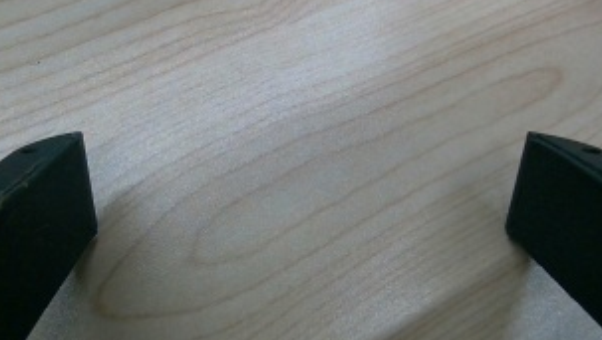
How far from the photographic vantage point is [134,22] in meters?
0.14

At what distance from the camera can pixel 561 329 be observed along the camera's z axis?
112 millimetres

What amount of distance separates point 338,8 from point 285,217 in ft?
0.25

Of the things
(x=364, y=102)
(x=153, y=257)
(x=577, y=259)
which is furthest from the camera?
(x=364, y=102)

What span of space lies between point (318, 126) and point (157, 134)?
48 millimetres

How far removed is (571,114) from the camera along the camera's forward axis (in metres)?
0.14

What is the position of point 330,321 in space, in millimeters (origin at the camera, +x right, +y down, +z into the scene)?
(7, 38, 111)

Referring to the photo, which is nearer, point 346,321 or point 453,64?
point 346,321

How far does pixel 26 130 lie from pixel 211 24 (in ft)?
0.21

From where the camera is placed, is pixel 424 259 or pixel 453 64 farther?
pixel 453 64

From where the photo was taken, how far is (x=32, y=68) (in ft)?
0.41

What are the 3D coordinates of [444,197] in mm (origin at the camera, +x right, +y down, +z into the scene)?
(41, 8, 128)

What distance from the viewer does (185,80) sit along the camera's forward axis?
130 millimetres

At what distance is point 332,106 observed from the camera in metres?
0.13

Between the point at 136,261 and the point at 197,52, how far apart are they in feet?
0.22

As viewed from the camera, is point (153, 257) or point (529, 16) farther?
point (529, 16)

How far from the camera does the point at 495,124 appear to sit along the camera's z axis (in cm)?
13.8

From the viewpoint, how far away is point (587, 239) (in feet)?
0.27

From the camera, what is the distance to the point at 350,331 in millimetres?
111

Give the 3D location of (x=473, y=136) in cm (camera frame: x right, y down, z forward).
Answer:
(5.3, -1.1, 13.6)

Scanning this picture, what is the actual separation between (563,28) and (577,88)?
0.02 m

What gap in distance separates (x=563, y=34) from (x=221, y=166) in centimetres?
12.5

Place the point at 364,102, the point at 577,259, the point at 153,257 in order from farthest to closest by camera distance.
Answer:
the point at 364,102
the point at 153,257
the point at 577,259
